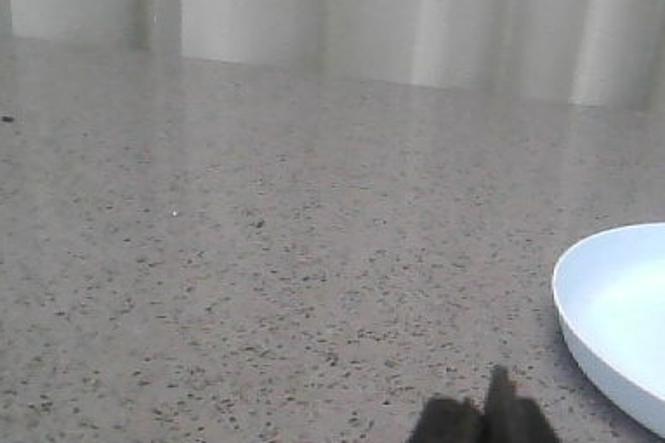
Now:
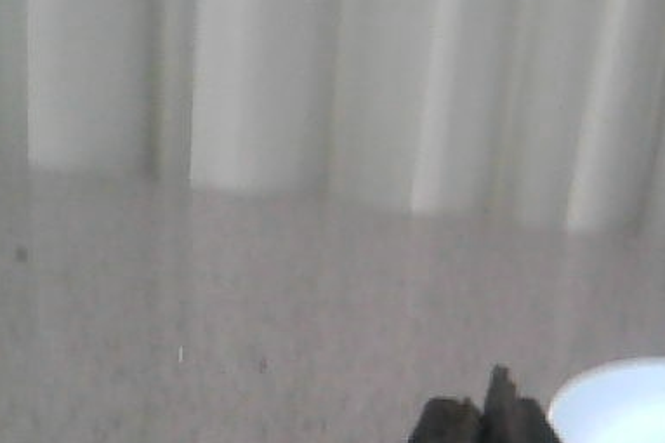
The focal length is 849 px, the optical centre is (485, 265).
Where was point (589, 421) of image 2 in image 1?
[596, 276]
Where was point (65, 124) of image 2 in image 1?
out of view
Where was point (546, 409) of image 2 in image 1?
[551, 267]
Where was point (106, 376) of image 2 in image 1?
[99, 231]
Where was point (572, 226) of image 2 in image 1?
[577, 101]
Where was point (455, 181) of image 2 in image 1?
[457, 51]
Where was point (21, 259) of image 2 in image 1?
[7, 123]
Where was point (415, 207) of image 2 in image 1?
[415, 82]
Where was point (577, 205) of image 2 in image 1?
[583, 77]
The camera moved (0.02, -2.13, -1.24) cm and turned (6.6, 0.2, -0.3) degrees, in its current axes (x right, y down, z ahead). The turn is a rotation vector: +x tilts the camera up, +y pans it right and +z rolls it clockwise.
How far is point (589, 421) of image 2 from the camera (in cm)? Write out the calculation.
Same point in image 1: (596, 276)
Lens distortion: small
With the camera's turn undone = (596, 276) rotated by (-6.6, -0.2, 0.3) degrees = (594, 375)
Parallax in y = 375 - 421 = -46 px
Pixels from centre = 375 - 265 = 110 px
Depth = (focal length · move down - pixels from centre · move ahead) / parallax = (849 · (-2.13) - 110 · (-1.24)) / (-46) = (-1808.37 - (-136.4)) / (-46) = -1671.97 / (-46) = 36.3 cm
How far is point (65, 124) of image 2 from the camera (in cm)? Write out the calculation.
Same point in image 1: out of view, so can't triangulate
Estimated depth ≈ 68.6 cm
